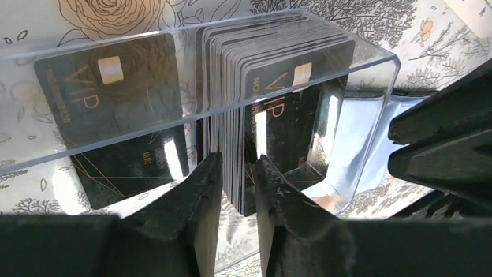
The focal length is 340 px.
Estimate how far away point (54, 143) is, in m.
0.147
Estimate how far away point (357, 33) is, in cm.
20.6
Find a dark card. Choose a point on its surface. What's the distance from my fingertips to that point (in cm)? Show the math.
Where the fingertips would meet: pixel (237, 160), depth ~ 14.9 cm
Dark card: pixel (111, 85), depth ~ 14.2 cm
Ahead = object depth - fingertip depth = 14.2 - 14.9 = -0.7 cm
Right of the fingertips ~ -5.2 cm
Down from the fingertips ~ -3.2 cm
Total distance = sqrt(ahead**2 + right**2 + down**2) = sqrt((-0.7)**2 + (-5.2)**2 + (-3.2)**2) = 6.1 cm
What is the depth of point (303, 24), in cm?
15.9
